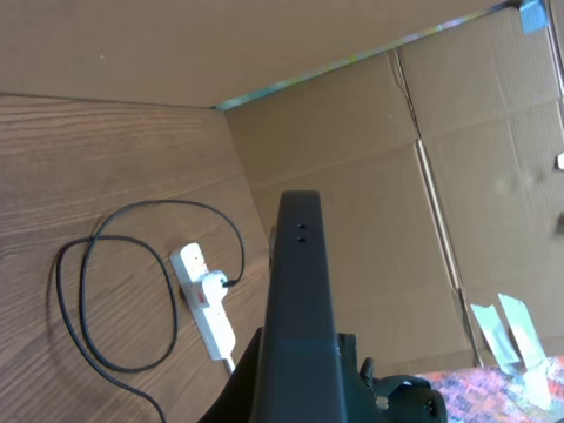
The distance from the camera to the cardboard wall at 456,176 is 86.5 cm.
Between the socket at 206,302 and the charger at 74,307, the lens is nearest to the charger.
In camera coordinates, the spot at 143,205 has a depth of 62.3 cm.
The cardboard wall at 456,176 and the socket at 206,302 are 62.3 cm apart.
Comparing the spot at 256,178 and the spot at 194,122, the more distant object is the spot at 256,178.
